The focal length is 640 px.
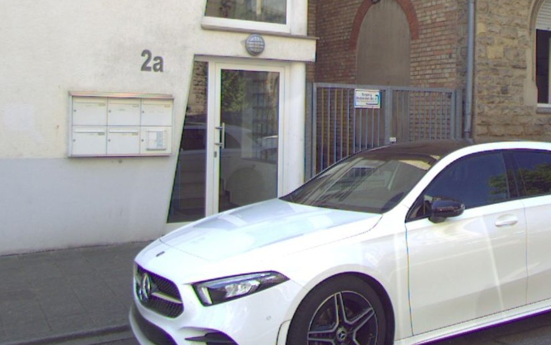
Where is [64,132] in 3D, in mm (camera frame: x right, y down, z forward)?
(-2343, -444, 7557)

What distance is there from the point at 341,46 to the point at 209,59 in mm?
6140

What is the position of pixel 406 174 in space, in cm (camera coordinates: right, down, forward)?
(89, 2, 430)

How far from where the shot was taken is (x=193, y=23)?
8112 millimetres

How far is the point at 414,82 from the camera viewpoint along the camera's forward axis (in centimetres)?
1170

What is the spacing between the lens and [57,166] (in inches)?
299

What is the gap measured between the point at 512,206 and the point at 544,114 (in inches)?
292

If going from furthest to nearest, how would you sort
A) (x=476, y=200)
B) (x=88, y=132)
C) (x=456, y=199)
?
(x=88, y=132) > (x=456, y=199) > (x=476, y=200)

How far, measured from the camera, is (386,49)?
1242 centimetres

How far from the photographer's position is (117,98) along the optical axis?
770cm

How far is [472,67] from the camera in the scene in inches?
406

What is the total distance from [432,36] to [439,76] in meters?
0.70

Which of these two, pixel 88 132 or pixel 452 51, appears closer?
pixel 88 132

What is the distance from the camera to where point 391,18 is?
1225cm

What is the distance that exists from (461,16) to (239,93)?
3.95 m

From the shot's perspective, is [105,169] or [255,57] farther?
[255,57]

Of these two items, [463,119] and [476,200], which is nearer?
[476,200]

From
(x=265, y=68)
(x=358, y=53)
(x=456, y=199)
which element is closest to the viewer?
(x=456, y=199)

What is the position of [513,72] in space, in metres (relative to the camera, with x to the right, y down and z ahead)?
(4.14, -1.66, 10.70)

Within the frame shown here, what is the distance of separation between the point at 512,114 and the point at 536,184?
6462 millimetres

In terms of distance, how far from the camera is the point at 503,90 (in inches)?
419

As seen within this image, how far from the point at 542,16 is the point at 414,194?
861 cm

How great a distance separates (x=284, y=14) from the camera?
28.9ft
